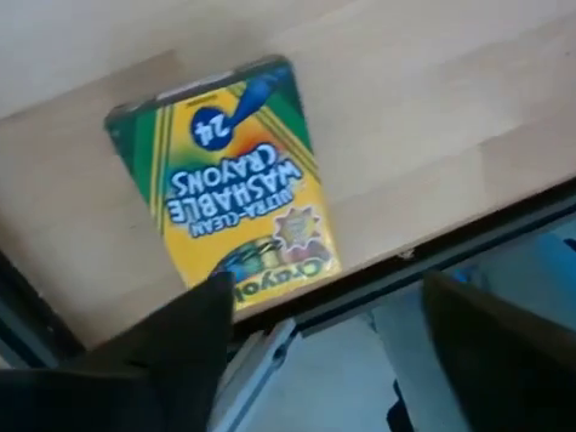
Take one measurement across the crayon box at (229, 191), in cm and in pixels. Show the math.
True size ≈ 7.0 cm
Opposite edges: (152, 217), (315, 164)
Apparent size = √((315 - 152)² + (217 - 164)²) = 171 px
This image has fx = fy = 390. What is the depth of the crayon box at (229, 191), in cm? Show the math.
Depth = focal length · true size / apparent size = 390 · 7.0 / 171 = 16.0 cm
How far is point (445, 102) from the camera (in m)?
0.198
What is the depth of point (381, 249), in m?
0.232
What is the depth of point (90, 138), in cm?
17.0
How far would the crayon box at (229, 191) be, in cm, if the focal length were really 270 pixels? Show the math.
Depth = focal length · true size / apparent size = 270 · 7.0 / 171 = 11.1 cm
